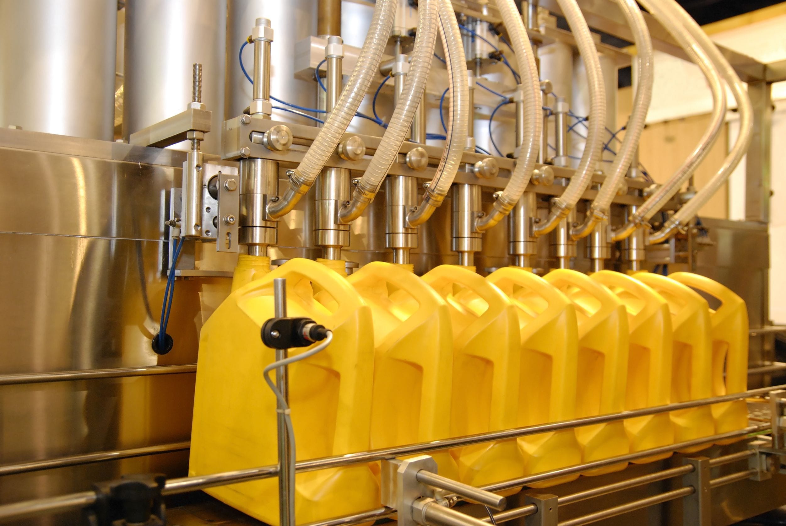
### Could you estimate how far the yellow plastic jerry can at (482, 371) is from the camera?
1.32 m.

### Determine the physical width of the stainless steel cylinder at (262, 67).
0.02 m.

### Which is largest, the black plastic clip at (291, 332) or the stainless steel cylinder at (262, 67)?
The stainless steel cylinder.

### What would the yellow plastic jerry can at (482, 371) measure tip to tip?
0.27 m.

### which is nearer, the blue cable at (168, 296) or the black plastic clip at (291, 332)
The black plastic clip.

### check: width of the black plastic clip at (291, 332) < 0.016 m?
No.

